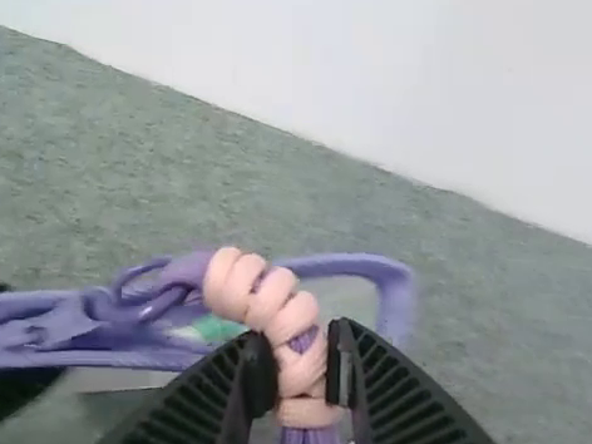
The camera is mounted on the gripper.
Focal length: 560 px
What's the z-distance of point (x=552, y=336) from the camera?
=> I'd estimate 420 mm.
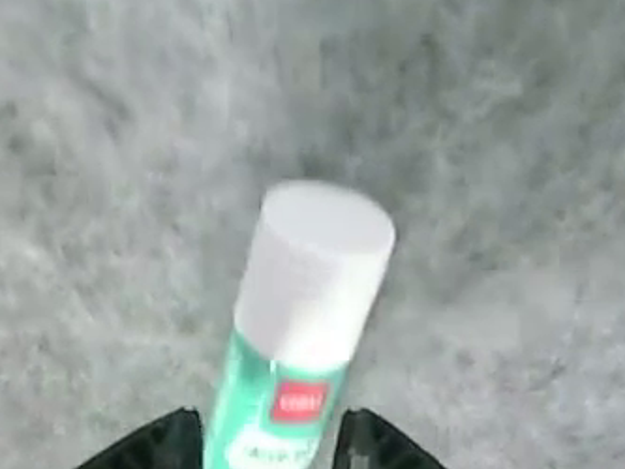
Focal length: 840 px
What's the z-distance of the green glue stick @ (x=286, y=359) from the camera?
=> I'd estimate 126 mm.
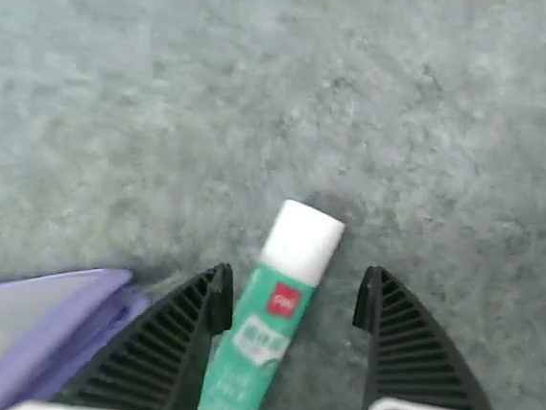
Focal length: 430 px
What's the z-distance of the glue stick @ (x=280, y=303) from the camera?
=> I'd estimate 126 mm.
